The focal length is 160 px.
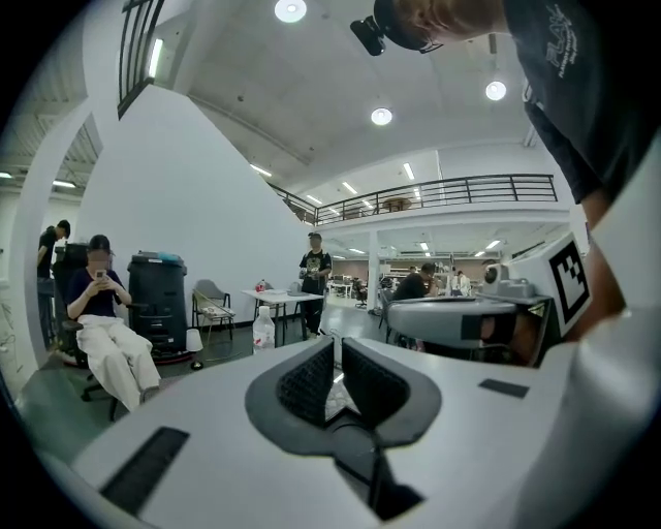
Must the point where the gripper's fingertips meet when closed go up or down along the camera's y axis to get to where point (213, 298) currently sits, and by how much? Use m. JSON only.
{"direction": "down", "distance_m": 0.449}

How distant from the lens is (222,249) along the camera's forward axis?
6.854ft

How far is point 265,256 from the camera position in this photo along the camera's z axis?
9.056ft

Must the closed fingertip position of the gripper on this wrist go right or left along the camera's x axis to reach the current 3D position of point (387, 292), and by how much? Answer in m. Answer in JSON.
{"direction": "right", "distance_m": 0.800}

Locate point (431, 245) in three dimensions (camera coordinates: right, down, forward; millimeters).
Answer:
(3711, -677, 5249)

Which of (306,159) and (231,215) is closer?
(231,215)

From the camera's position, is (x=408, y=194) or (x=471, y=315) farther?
(x=408, y=194)

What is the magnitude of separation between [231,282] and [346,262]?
668.6 cm

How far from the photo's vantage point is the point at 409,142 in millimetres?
3791

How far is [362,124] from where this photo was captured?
4025 mm

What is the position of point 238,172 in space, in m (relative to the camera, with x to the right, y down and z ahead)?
(-1.581, -1.541, 2.168)

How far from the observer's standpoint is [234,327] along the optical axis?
2.211 m

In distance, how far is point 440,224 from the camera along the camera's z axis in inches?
128.90

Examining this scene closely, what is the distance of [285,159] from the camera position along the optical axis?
19.302ft

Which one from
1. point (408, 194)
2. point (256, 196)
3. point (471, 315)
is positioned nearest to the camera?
point (471, 315)

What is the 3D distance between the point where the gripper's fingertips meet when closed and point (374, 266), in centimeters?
421.9

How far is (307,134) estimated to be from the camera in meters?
4.662

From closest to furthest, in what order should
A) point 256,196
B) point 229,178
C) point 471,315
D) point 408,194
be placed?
1. point 471,315
2. point 229,178
3. point 256,196
4. point 408,194

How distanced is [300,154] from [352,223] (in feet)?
13.112

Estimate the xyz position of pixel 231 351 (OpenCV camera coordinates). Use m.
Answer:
(-1.169, 1.034, 1.492)

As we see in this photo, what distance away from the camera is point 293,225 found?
3307 millimetres

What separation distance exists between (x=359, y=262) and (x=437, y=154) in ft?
18.992

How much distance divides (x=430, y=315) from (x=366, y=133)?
6.186 meters

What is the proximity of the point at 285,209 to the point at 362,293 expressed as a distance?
15.929 ft

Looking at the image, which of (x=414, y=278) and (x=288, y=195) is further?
(x=288, y=195)

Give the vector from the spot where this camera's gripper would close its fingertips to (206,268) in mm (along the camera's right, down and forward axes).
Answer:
(-1817, 14, 1772)

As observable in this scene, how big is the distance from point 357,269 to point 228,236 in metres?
6.646
